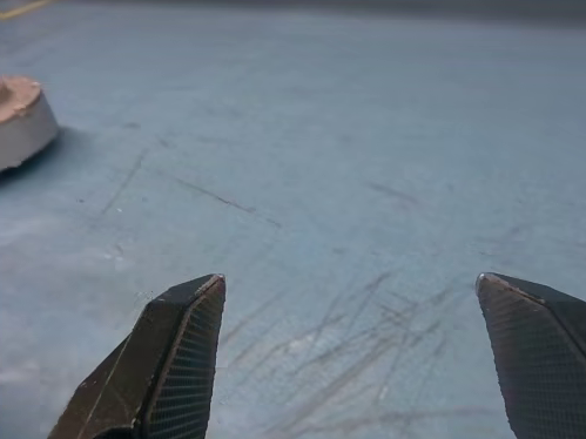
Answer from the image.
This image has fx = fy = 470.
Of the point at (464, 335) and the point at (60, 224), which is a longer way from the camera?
The point at (60, 224) lies farther out.
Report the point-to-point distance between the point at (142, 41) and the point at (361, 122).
That's roughly 29 cm.
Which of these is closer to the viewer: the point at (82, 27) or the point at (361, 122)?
The point at (361, 122) is in front.
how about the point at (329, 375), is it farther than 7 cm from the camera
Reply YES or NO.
YES
